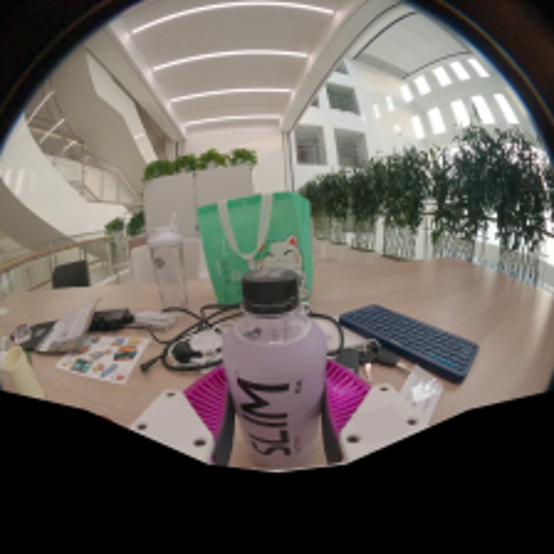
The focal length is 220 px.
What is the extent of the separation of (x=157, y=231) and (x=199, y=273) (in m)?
0.447

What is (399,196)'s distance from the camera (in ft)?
7.526

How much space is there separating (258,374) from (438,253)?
279.6 centimetres

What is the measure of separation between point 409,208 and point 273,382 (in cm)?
277.1

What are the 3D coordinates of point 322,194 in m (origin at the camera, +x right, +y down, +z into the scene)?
(0.869, -1.601, 3.972)

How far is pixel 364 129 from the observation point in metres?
5.126

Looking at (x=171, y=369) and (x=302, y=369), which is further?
(x=171, y=369)

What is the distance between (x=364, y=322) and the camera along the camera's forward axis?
39.0 centimetres

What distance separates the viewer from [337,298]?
560 millimetres

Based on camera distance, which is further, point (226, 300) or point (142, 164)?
point (142, 164)

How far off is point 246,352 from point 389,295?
21.99 inches

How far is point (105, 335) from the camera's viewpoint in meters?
0.355

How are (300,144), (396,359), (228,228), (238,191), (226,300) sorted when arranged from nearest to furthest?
(396,359) → (228,228) → (226,300) → (238,191) → (300,144)

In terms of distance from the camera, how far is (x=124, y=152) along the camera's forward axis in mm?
3895

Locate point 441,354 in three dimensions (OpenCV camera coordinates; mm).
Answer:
(253, 123, 243)

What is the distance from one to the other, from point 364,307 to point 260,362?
1.387 ft

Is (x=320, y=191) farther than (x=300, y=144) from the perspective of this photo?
No

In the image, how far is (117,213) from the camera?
13.957 ft

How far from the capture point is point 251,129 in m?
6.520

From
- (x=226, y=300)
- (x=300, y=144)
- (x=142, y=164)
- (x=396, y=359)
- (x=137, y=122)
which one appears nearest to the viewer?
(x=396, y=359)

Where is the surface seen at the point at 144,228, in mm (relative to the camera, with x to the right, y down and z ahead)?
(-1984, -698, 2709)

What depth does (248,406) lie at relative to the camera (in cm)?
9.4

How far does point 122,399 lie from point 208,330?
22.4cm
